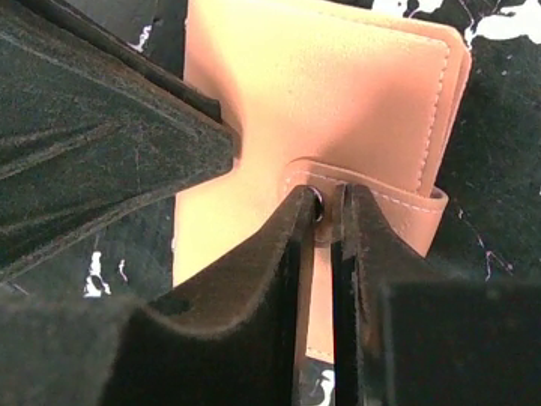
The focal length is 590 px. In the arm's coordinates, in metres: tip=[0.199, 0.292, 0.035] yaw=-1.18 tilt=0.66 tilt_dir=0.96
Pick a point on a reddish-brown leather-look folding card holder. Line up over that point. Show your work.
Reddish-brown leather-look folding card holder: pixel (335, 93)
Where the gripper would land: (333, 188)
Gap right in the picture ≈ 0.001 m
Gap up in the picture ≈ 0.026 m
Picture right, in the arm's axes = (cos(yaw), sin(yaw)) = (cos(-1.18), sin(-1.18)) = (0.381, -0.925)
Picture up, in the arm's axes = (-sin(yaw), cos(yaw)) = (0.925, 0.381)
Move = gap right · picture right + gap up · picture up = 0.001 · (0.381, -0.925) + 0.026 · (0.925, 0.381) = (0.024, 0.009) m
New position = tip + move = (0.199, 0.292) + (0.024, 0.009) = (0.223, 0.301) m
Length of the move = √(0.024² + 0.009²) = 0.026 m
Lined up already (within 0.02 m)? 0.026 ≥ 0.02, so no
